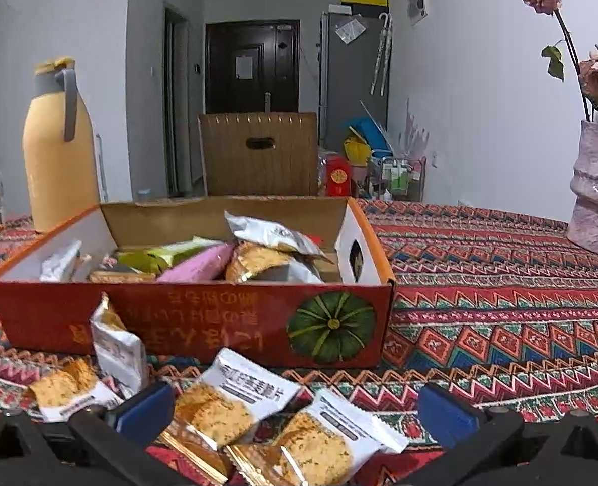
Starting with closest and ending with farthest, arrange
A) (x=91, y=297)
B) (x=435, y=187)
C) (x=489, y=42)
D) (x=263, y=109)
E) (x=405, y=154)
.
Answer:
(x=91, y=297)
(x=489, y=42)
(x=435, y=187)
(x=405, y=154)
(x=263, y=109)

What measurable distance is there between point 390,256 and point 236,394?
0.298 meters

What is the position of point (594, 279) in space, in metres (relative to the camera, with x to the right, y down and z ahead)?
(0.435, 0.036, 0.423)

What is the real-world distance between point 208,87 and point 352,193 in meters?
3.380

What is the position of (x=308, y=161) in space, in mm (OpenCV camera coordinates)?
(30, -275, 1240)

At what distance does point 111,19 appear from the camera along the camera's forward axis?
86.91 inches

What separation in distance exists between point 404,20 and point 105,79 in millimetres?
2204

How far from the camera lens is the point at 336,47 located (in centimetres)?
276.3

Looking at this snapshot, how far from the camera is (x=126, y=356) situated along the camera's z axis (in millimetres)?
197

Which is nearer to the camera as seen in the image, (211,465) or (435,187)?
(211,465)

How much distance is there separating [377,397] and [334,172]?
175.8cm

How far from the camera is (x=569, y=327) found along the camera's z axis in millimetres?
306

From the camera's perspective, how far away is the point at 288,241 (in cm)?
26.5

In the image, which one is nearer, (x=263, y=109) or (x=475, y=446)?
(x=475, y=446)

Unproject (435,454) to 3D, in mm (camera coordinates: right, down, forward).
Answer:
(80, 119, 180)

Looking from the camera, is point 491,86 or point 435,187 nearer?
point 491,86

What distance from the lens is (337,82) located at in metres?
2.864

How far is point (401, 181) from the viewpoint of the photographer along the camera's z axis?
1924 millimetres

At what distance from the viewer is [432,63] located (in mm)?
1812

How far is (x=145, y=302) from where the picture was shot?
0.761ft

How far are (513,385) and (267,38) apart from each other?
4910 millimetres

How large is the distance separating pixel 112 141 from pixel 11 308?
8.986 feet

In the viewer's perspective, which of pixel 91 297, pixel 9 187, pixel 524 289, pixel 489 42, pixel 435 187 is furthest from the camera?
pixel 9 187
